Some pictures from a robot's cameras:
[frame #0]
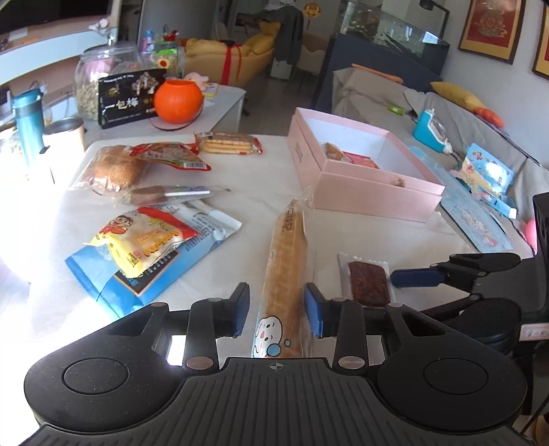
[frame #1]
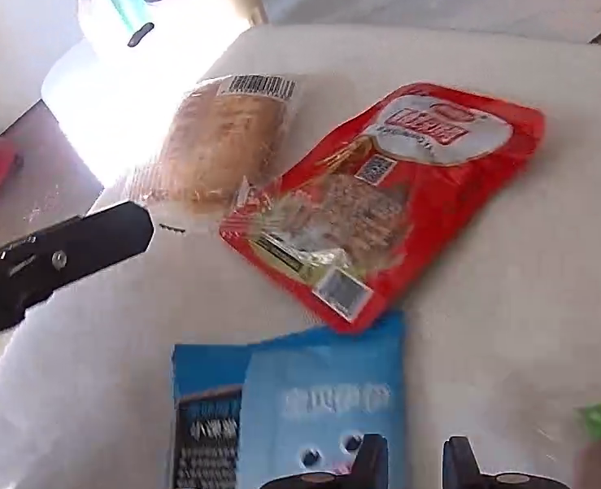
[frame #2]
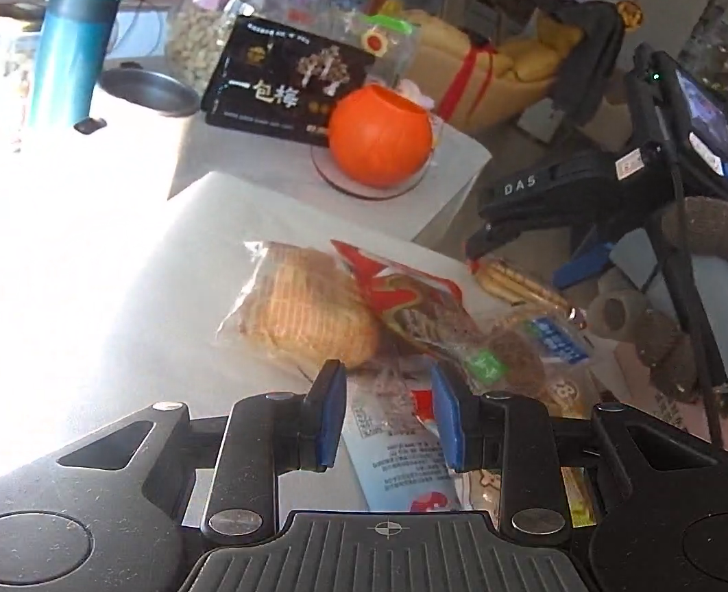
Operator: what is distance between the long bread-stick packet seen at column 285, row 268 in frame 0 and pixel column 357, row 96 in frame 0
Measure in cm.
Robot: 174.9
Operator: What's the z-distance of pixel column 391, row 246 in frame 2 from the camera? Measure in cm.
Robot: 35.8
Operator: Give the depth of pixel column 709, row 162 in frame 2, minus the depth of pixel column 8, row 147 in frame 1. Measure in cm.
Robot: -126.1
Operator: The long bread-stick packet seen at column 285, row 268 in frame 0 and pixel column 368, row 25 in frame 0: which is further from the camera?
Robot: pixel column 368, row 25 in frame 0
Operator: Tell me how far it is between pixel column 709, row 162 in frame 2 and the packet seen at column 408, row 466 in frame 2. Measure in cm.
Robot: 20.5
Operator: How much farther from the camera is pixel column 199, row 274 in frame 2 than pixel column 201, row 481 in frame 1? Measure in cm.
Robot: 6.2
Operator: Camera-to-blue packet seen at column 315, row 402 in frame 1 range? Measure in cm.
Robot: 19.6
